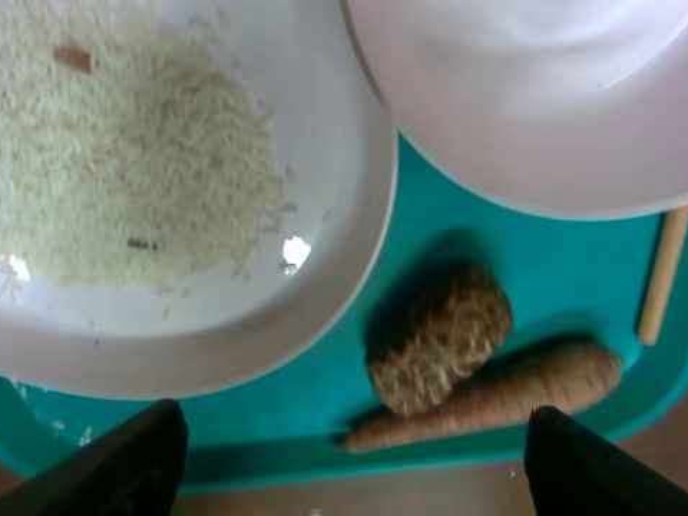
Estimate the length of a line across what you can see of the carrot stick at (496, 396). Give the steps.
True span ≈ 12.0 cm
Edges: (346, 433), (619, 366)
Span in the image = √((619 − 346)² + (433 − 366)²) = 281 px
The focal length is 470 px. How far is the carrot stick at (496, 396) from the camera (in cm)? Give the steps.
Depth = focal length × true span / span in the image = 470 × 12.0 / 281 = 20.1 cm
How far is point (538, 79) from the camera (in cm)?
13.8
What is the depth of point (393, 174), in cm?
13.5
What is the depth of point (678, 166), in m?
0.113
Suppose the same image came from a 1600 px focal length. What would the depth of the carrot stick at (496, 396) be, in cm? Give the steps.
Depth = focal length × true span / span in the image = 1600 × 12.0 / 281 = 68.3 cm
